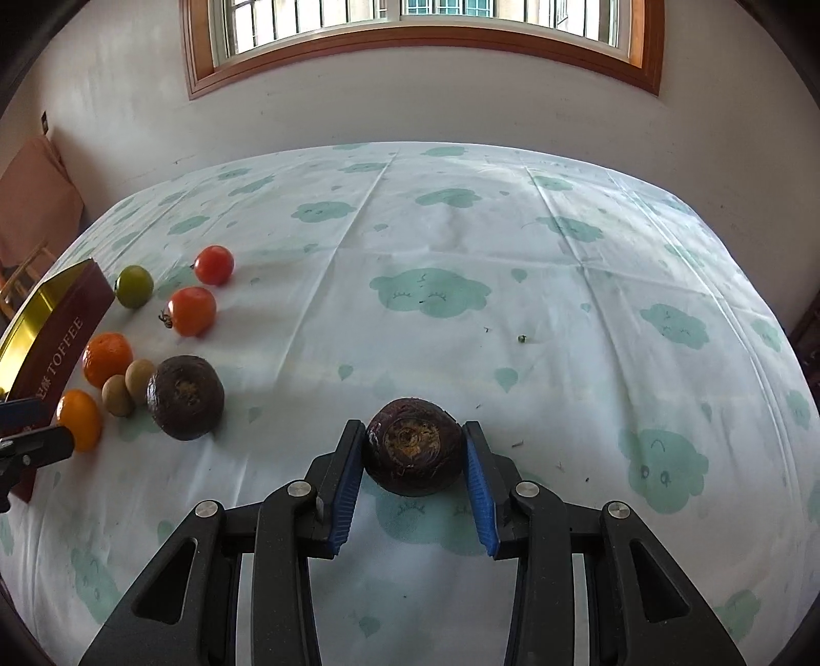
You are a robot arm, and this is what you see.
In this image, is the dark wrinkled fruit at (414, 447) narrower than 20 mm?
No.
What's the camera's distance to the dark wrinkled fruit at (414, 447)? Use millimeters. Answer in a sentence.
The depth is 104 mm.
